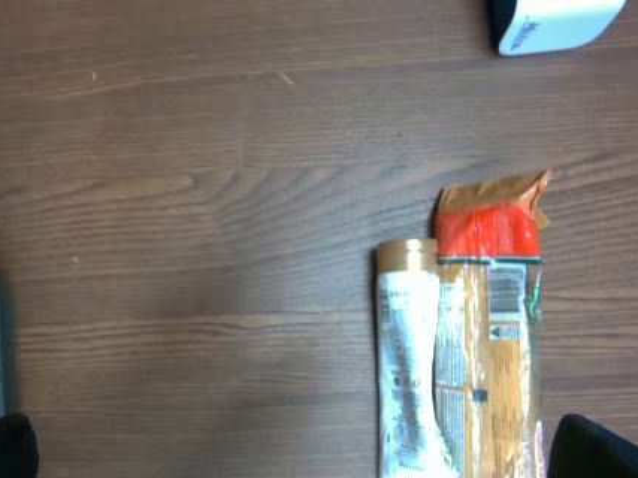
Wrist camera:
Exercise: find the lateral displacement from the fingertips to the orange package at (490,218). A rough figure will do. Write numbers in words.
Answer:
right by sixteen centimetres
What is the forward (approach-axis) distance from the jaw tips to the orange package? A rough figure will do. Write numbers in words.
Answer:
twenty-eight centimetres
